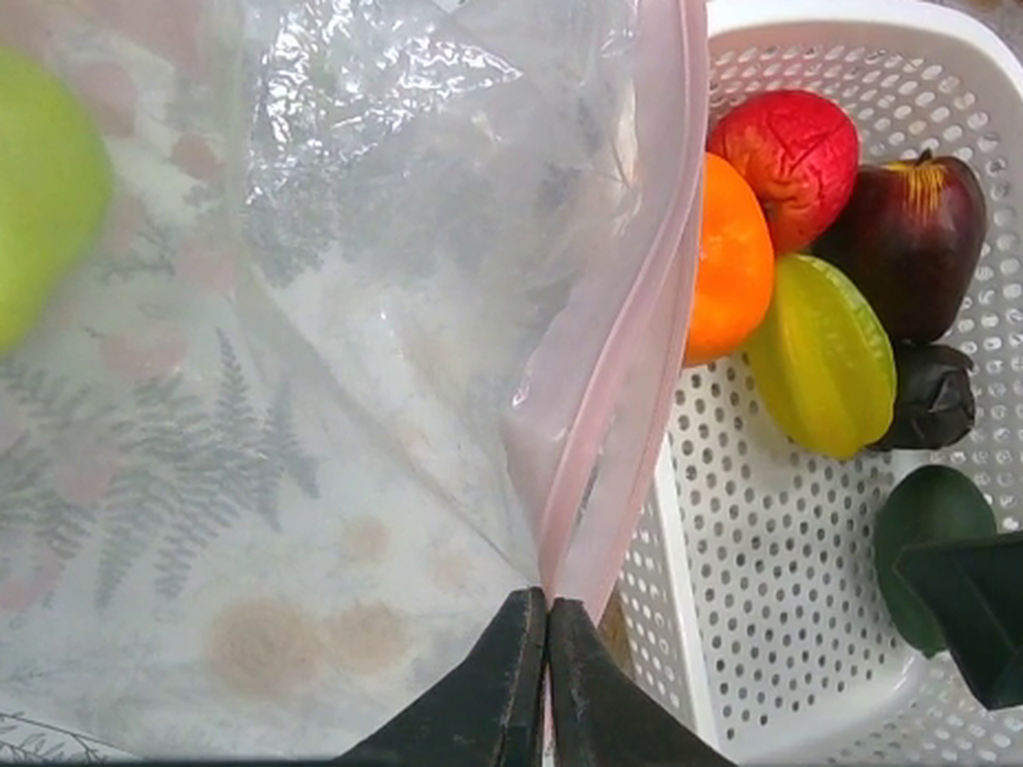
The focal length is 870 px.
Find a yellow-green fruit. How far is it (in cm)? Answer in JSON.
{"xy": [819, 351], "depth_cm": 37.9}
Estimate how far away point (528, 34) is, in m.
0.351
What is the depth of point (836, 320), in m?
0.383
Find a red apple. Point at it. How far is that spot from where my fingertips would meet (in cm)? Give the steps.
Where the fingertips would meet: pixel (545, 617), depth ≈ 14.9 cm
Red apple: pixel (790, 161), depth ≈ 34.8 cm
Forward = object depth − fingertip depth = 34.8 − 14.9 = 19.9 cm
Right of the fingertips ≈ 9.7 cm
Down from the fingertips ≈ -16.0 cm
Distance = √(forward² + right² + down²) = √(19.9² + 9.7² + (-16.0)²) = 27.3 cm
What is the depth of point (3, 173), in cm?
25.9
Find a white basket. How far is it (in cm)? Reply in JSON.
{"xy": [902, 29], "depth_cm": 34.2}
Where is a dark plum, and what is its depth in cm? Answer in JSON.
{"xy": [907, 239], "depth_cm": 37.8}
